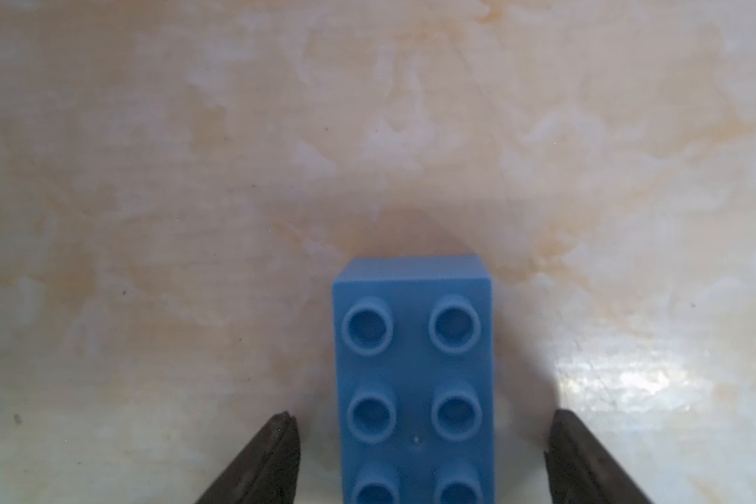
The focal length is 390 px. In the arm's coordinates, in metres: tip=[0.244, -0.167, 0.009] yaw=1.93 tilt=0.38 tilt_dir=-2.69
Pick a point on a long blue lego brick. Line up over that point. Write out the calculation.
Long blue lego brick: pixel (412, 413)
Spot straight below the gripper: (416, 437)
Gap right in the image: about -0.001 m
Gap up in the image: about 0.015 m
Image right, in the arm's axes = (cos(yaw), sin(yaw)) = (cos(1.93), sin(1.93)) = (-0.352, 0.936)
Image up, in the arm's axes = (-sin(yaw), cos(yaw)) = (-0.936, -0.352)
Move = gap right * image right + gap up * image up = -0.001 * (-0.352, 0.936) + 0.015 * (-0.936, -0.352) = (-0.014, -0.006) m
Goal = tip + move = (0.244, -0.167) + (-0.014, -0.006) = (0.230, -0.173) m
Distance to move = sqrt((-0.014)^2 + (-0.006)^2) = 0.015 m
Lined up before the move (within 0.02 m)? 0.015 < 0.02, so yes
